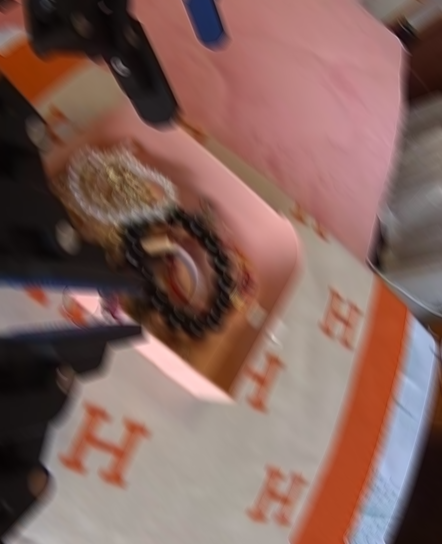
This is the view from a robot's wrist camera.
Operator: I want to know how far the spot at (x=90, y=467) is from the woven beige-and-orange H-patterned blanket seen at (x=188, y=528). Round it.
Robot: 3 inches
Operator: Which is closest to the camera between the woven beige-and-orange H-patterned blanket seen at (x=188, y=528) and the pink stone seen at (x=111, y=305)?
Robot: the pink stone
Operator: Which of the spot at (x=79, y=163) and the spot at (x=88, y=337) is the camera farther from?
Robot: the spot at (x=79, y=163)
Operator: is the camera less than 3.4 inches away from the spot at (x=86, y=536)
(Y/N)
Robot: N
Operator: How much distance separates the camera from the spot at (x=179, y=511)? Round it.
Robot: 8 inches
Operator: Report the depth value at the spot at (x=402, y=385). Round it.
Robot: 13 inches
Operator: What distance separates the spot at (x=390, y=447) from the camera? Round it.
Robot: 12 inches
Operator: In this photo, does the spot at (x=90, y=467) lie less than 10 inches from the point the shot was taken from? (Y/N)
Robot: Y
